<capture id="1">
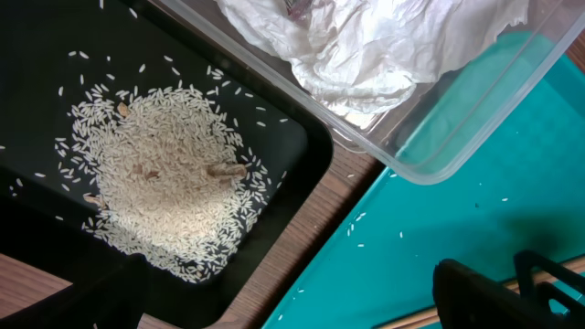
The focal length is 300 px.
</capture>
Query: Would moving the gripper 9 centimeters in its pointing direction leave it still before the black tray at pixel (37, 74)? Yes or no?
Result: yes
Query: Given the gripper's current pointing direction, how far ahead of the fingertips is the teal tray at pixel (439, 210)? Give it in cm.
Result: 15.6 centimeters
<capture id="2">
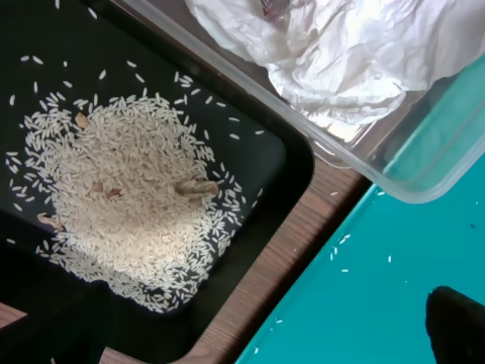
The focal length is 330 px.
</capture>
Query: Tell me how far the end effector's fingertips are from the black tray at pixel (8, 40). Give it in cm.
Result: 22.4 centimeters
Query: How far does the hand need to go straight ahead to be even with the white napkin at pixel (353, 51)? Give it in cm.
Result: 13.4 centimeters
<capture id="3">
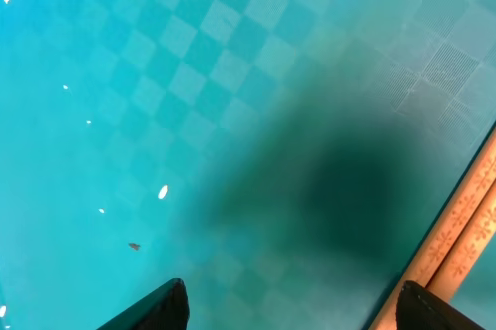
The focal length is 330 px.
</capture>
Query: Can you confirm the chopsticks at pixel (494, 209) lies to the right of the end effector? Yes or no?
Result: yes
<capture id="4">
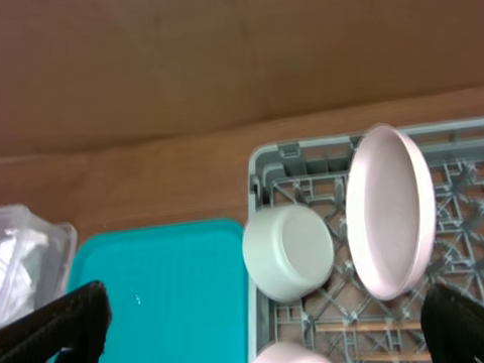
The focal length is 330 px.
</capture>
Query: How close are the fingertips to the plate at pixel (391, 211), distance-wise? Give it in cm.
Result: 29.4 centimeters
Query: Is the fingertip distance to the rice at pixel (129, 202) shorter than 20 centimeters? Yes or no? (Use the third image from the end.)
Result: yes
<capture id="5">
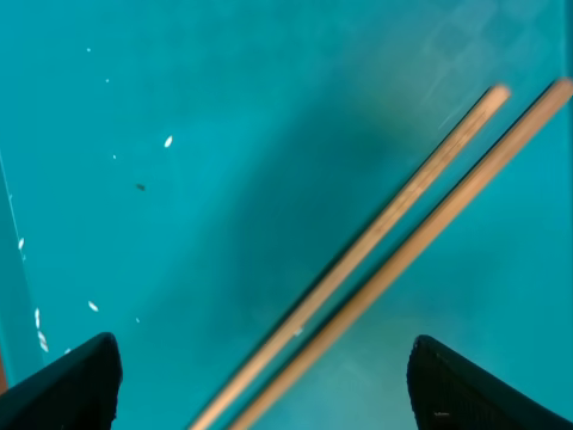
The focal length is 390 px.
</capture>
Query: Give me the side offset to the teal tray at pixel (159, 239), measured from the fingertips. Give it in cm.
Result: left 5.4 centimeters
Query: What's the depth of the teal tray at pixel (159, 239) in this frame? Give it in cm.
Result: 19.9 centimeters
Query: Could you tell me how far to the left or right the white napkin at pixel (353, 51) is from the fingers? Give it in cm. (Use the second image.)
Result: right 4.8 centimeters
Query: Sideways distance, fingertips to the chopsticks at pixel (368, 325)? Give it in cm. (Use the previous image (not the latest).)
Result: right 12.7 centimeters
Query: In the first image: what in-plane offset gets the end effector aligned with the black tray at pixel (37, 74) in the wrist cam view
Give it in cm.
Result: left 17.6 centimeters, up 4.0 centimeters
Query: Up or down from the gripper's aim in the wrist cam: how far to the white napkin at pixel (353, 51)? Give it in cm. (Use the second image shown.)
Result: up 5.8 centimeters
